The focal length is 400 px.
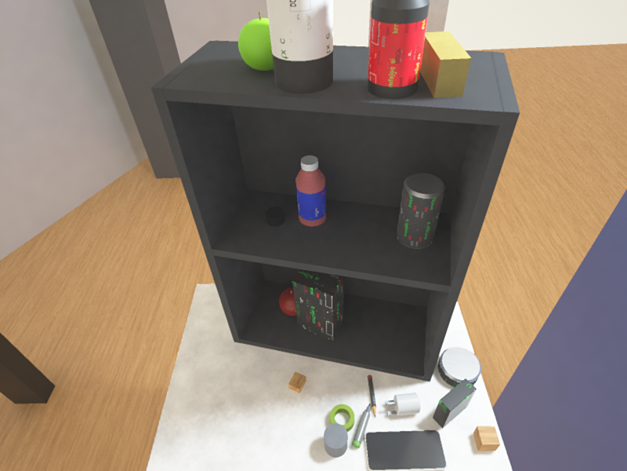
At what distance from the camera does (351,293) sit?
1020 mm

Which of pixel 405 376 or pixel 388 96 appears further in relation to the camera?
pixel 405 376

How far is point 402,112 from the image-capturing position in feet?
1.546

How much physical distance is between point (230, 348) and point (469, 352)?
1.777ft

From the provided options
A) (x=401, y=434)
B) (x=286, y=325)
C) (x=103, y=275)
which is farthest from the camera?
(x=103, y=275)

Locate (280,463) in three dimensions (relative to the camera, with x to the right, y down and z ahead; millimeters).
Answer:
(-62, 433, 760)

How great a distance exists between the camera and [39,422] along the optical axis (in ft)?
5.781

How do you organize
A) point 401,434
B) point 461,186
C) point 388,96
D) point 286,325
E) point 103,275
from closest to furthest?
1. point 388,96
2. point 461,186
3. point 401,434
4. point 286,325
5. point 103,275

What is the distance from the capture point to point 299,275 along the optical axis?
0.856m

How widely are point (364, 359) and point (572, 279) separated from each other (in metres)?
0.646

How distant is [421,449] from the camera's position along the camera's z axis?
29.91 inches

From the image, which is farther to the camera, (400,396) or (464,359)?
(464,359)

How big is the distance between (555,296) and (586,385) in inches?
48.76

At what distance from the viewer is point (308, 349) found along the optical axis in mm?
914

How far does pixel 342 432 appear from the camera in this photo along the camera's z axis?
0.751 meters

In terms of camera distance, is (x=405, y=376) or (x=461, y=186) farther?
(x=405, y=376)

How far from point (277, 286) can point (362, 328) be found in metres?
0.249

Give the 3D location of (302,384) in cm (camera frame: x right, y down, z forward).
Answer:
(-2.4, 31.8, 85.4)

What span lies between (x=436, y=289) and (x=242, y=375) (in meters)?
0.485

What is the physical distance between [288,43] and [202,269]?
2072 millimetres

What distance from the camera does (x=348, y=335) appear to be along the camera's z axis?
0.937m

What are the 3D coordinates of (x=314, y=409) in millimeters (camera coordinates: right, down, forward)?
(2, 361, 832)

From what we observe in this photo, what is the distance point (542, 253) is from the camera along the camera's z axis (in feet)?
7.755
